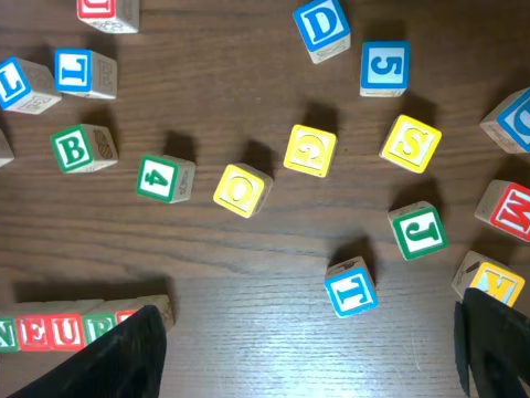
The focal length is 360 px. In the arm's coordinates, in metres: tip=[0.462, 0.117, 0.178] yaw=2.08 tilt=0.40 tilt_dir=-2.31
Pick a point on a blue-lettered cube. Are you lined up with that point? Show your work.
Blue-lettered cube: at (320, 20)
Going straight down, the gripper lands at: (334, 231)
Offset right in the image ≈ -0.008 m
Offset up in the image ≈ 0.143 m
Image right, in the arm's axes = (cos(yaw), sin(yaw)) = (cos(2.08), sin(2.08)) = (-0.487, 0.873)
Image up, in the arm's axes = (-sin(yaw), cos(yaw)) = (-0.873, -0.487)
Move = offset right · image right + offset up · image up = -0.008 · (-0.487, 0.873) + 0.143 · (-0.873, -0.487) = (-0.121, -0.077) m
Target = tip + move = (0.462, 0.117) + (-0.121, -0.077) = (0.341, 0.040) m
Length of the move = √((-0.121)² + (-0.077)²) = 0.143 m
Lined up (within 0.02 m)? 0.143 ≥ 0.02, so no
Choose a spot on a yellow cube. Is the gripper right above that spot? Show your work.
Yellow cube: at (313, 143)
Going straight down, the gripper lands at: (334, 231)
Offset right in the image ≈ -0.014 m
Offset up in the image ≈ 0.064 m
Image right, in the arm's axes = (cos(yaw), sin(yaw)) = (cos(2.08), sin(2.08)) = (-0.487, 0.873)
Image up, in the arm's axes = (-sin(yaw), cos(yaw)) = (-0.873, -0.487)
Move = offset right · image right + offset up · image up = -0.014 · (-0.487, 0.873) + 0.064 · (-0.873, -0.487) = (-0.049, -0.043) m
Target = tip + move = (0.462, 0.117) + (-0.049, -0.043) = (0.413, 0.074) m
Length of the move = √((-0.049)² + (-0.043)²) = 0.065 m
Lined up (within 0.02 m)? 0.065 ≥ 0.02, so no
